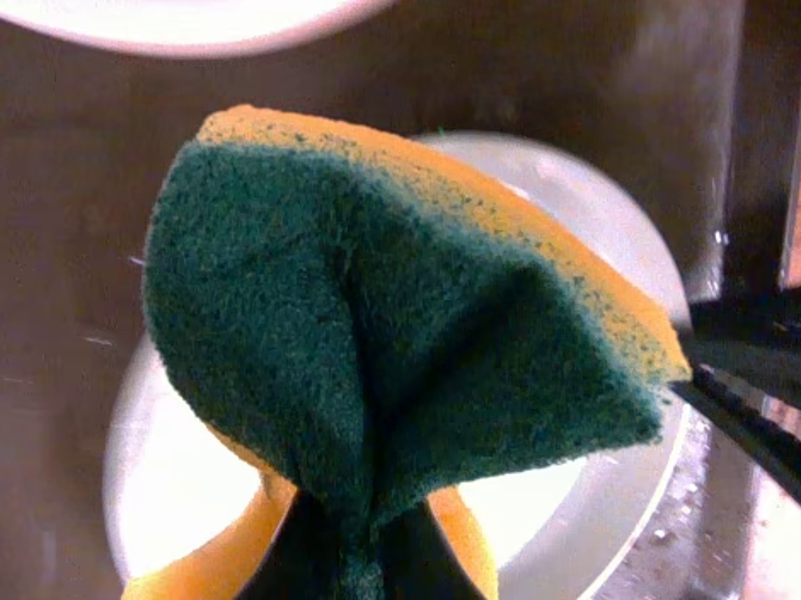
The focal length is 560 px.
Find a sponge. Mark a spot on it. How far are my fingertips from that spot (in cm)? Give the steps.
Where the fingertips would meet: at (359, 490), depth ≈ 9.5 cm
Sponge: at (403, 338), depth ≈ 7.8 cm
Forward = object depth − fingertip depth = 7.8 − 9.5 = -1.7 cm
Right of the fingertips ≈ 0.6 cm
Down from the fingertips ≈ -2.8 cm
Distance = √(forward² + right² + down²) = √((-1.7)² + 0.6² + (-2.8)²) = 3.3 cm
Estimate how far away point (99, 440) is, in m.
0.163
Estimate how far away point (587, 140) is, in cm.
18.7
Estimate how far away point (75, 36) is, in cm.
13.6
